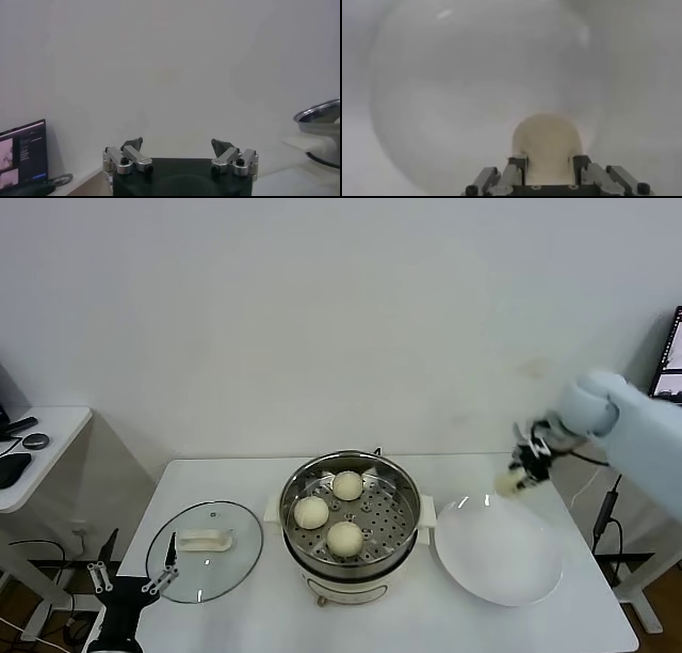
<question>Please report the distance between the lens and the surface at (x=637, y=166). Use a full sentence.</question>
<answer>The depth of the surface at (x=637, y=166) is 16in.</answer>
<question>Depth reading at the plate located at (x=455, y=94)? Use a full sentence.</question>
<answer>The distance from the camera to the plate located at (x=455, y=94) is 15in.</answer>
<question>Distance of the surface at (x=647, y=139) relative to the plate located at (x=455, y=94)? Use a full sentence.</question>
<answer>The surface at (x=647, y=139) lies at a distance from the plate located at (x=455, y=94) of about 12in.</answer>
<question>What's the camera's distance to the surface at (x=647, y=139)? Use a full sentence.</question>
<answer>In camera coordinates, the surface at (x=647, y=139) has a depth of 16in.</answer>
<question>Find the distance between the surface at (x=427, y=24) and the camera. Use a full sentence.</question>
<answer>The depth at the surface at (x=427, y=24) is 14in.</answer>
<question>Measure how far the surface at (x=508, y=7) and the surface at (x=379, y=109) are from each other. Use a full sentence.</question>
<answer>The Euclidean distance from the surface at (x=508, y=7) to the surface at (x=379, y=109) measures 8in.</answer>
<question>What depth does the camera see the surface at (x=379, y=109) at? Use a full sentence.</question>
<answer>The surface at (x=379, y=109) is at a depth of 14in.</answer>
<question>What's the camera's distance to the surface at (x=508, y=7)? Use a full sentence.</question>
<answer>The z-distance from the camera to the surface at (x=508, y=7) is 14in.</answer>
